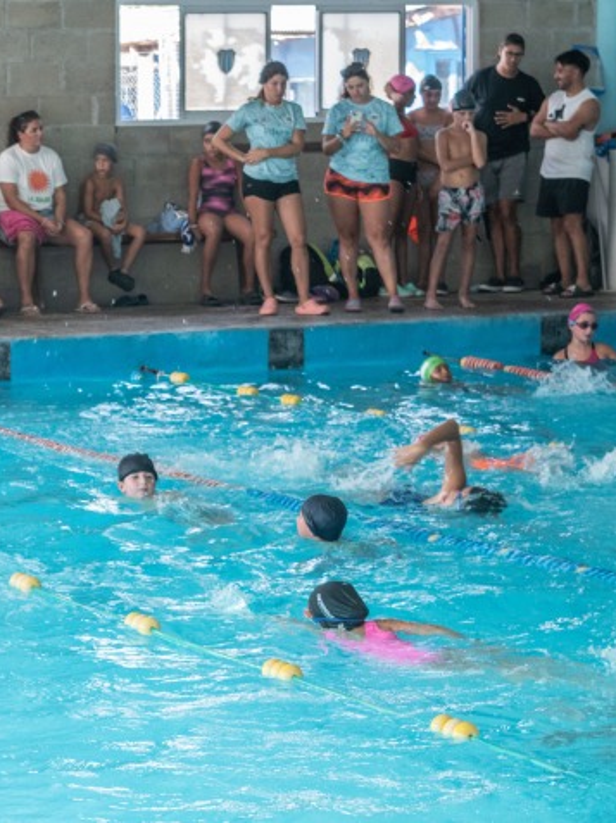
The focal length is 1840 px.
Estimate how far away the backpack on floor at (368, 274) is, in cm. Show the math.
Opposite edges: (368, 252), (369, 296)
True size ≈ 34.0 cm
Apparent size = sqrt((369 - 368)^2 + (296 - 252)^2) = 44 px
Depth = focal length * true size / apparent size = 1840 * 34.0 / 44 = 1421.8 cm
